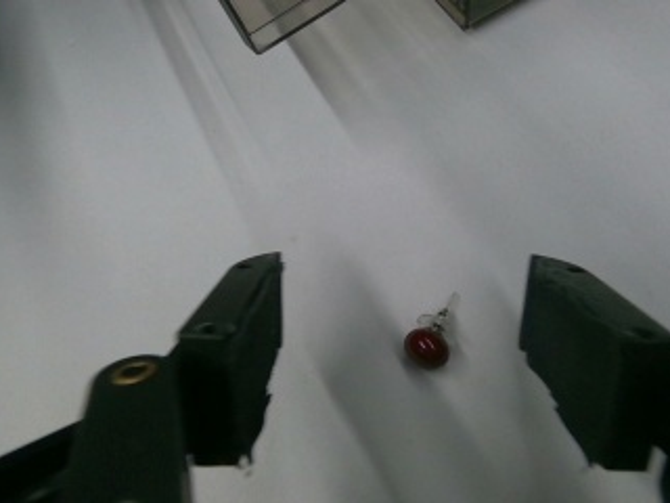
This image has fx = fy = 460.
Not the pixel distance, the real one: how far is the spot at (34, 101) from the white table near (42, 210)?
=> 2.1 inches
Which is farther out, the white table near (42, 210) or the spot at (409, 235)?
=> the white table near (42, 210)
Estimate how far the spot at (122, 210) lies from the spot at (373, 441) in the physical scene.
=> 4.3 inches
